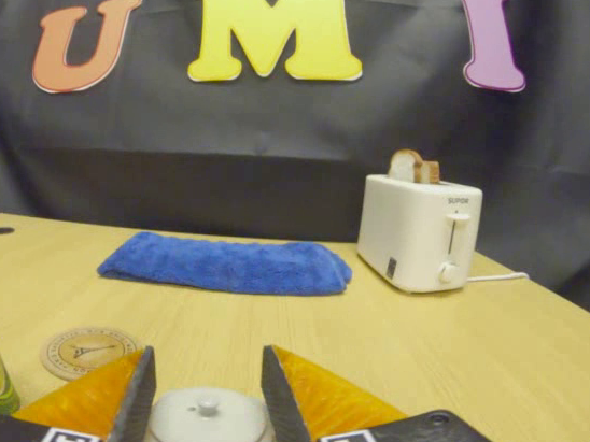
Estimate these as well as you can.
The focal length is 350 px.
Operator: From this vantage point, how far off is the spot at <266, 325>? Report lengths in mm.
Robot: I'd say 360 mm.
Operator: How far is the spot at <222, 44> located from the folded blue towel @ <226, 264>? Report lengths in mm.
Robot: Best guess: 525 mm.
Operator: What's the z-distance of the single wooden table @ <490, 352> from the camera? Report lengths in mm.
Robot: Roughly 309 mm.
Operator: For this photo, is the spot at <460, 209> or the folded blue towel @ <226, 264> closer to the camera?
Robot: The closer one is the spot at <460, 209>.
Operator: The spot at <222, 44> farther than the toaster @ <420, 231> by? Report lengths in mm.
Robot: By about 202 mm.
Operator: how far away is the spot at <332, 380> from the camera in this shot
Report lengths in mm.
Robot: 120 mm from the camera.
